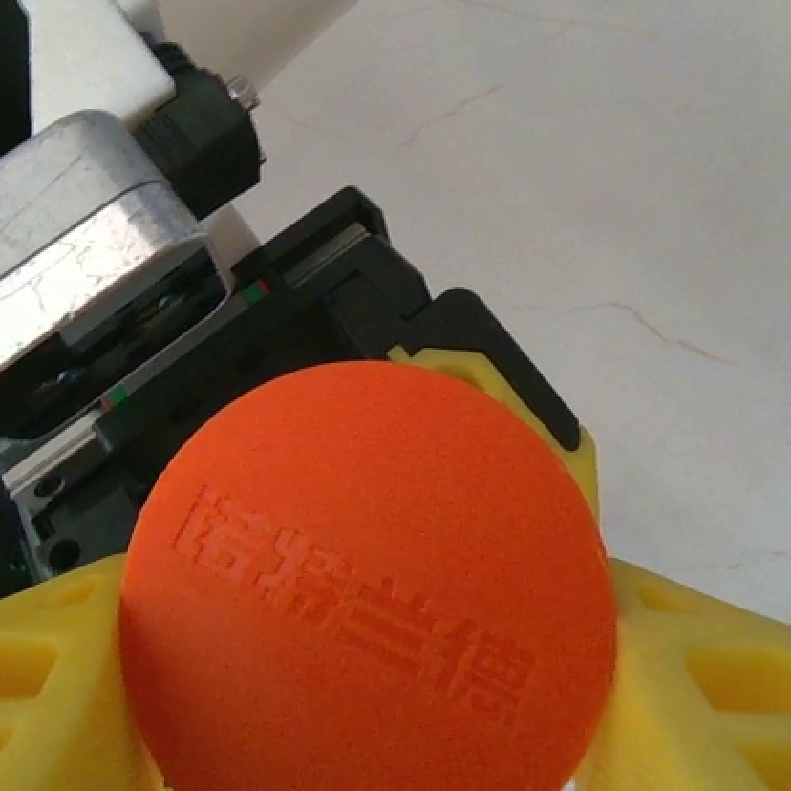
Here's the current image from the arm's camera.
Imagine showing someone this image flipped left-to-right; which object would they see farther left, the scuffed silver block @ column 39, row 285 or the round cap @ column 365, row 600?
The round cap

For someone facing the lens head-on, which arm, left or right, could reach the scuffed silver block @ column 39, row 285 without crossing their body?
Right

